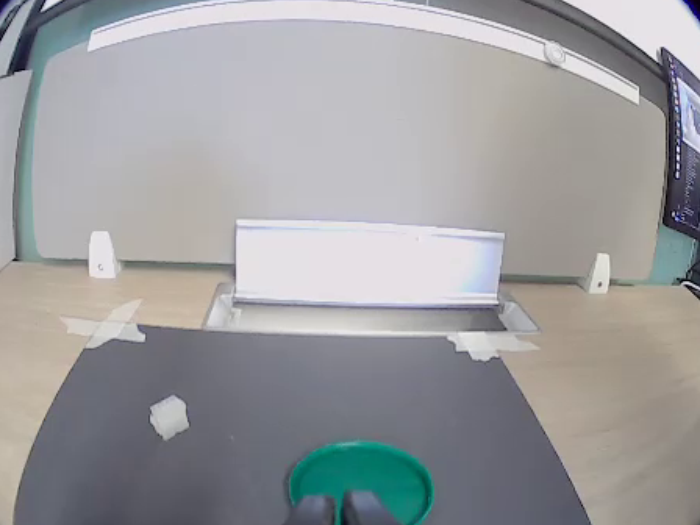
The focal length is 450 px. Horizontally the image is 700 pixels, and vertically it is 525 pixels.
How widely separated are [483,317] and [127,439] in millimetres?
399

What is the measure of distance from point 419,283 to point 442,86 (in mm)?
235

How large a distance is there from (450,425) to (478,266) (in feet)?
0.87

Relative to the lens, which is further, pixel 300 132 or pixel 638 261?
pixel 638 261

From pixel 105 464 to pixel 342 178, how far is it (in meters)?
0.39

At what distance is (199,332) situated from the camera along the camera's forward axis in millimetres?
393

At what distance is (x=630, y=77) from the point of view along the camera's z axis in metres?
0.47

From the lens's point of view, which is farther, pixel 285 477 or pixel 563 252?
pixel 563 252

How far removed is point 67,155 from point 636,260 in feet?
2.83

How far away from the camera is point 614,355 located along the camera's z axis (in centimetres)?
39.0

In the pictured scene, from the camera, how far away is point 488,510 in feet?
0.70

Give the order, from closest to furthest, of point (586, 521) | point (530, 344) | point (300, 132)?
point (586, 521) → point (530, 344) → point (300, 132)

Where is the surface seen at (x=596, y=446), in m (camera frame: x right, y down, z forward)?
(0.194, 0.143, 0.259)

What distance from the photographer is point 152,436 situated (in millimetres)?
251

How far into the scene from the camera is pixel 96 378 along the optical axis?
295 mm

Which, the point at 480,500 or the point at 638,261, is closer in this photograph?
the point at 480,500

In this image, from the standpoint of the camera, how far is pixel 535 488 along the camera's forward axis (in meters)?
0.23

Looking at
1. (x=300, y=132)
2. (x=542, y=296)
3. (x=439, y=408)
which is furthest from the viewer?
(x=542, y=296)

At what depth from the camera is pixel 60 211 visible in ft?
1.51

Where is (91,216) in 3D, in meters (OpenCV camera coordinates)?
(-0.335, -0.063, 0.470)

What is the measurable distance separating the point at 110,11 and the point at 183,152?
0.925ft

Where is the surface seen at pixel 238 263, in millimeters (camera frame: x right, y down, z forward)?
(-125, 1, 491)

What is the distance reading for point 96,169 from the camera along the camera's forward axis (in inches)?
17.69
